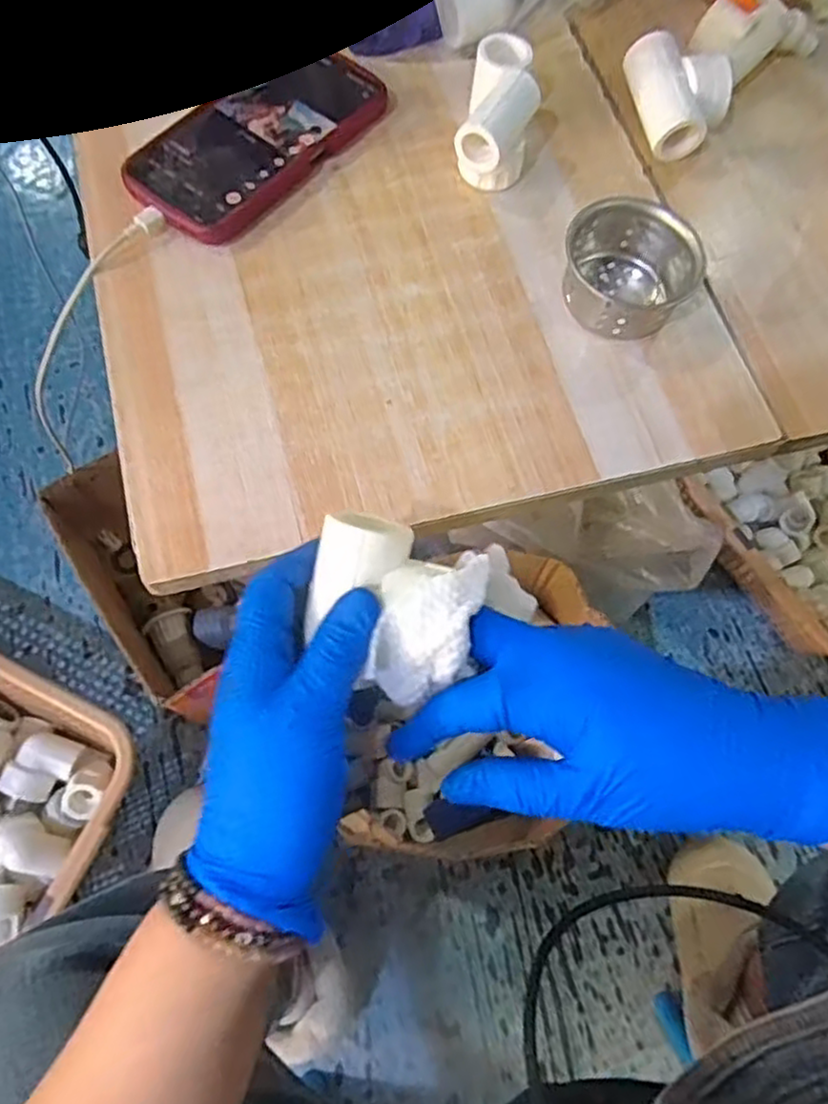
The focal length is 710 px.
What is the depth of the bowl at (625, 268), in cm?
40.6
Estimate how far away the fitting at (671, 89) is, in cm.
45.6
